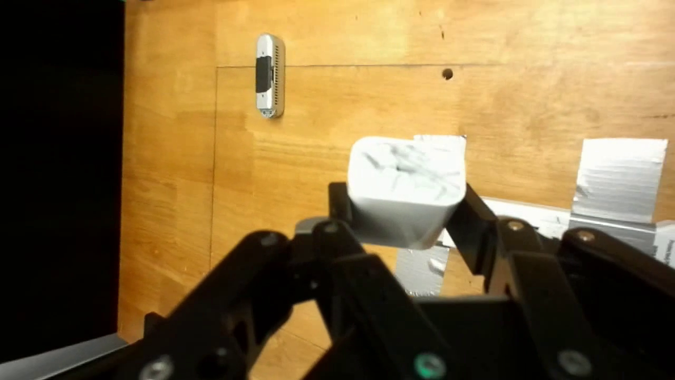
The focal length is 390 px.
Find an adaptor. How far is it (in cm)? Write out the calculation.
Pixel: (406, 177)
Edges: (347, 192), (464, 192)
Apparent size = 464 - 347 = 117 px
Real size ≈ 4.3 cm
Distance = focal length × real size / apparent size = 390 × 4.3 / 117 = 14.3 cm
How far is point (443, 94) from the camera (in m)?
0.338
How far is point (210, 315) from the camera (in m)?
0.085
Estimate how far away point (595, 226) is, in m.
0.269
